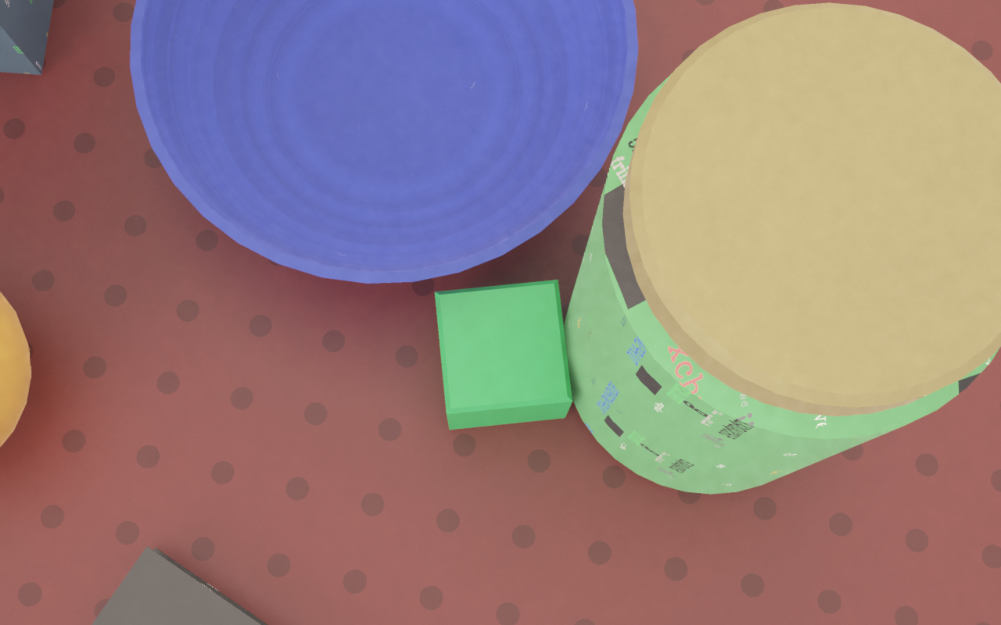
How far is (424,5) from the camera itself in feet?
1.318

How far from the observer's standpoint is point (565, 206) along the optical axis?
13.73 inches

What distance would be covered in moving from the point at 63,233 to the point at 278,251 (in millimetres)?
84

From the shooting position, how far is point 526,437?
1.233 ft

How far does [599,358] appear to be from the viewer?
0.299 meters

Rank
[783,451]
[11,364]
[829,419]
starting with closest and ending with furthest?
[829,419] < [783,451] < [11,364]

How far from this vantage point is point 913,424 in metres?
0.379

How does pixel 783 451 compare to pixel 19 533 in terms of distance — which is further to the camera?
pixel 19 533

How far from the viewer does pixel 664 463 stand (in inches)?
12.99

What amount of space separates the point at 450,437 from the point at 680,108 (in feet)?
0.542

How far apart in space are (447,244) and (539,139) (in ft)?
0.150

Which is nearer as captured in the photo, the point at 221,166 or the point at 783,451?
the point at 783,451

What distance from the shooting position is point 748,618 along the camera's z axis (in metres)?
0.365

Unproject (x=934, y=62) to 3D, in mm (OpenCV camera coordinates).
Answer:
(82, -47, 240)

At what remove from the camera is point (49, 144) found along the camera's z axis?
39.4 cm

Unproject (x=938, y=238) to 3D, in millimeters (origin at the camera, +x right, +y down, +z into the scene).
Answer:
(80, -13, 232)

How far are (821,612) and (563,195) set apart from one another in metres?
0.141
